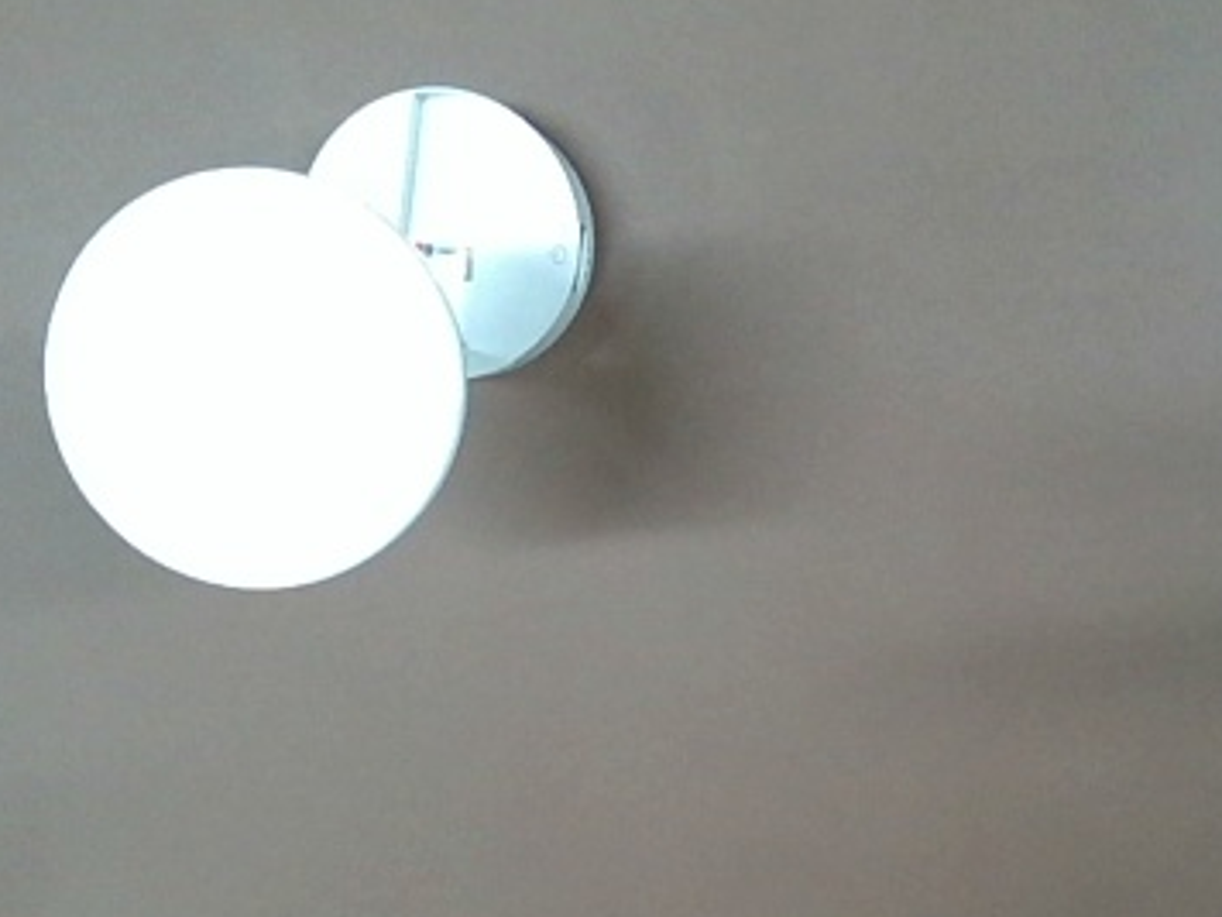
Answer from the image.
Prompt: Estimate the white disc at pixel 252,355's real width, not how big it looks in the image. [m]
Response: Around 0.115 m, I'd say.

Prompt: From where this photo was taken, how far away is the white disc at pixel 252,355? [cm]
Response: Maybe 37.1 cm.

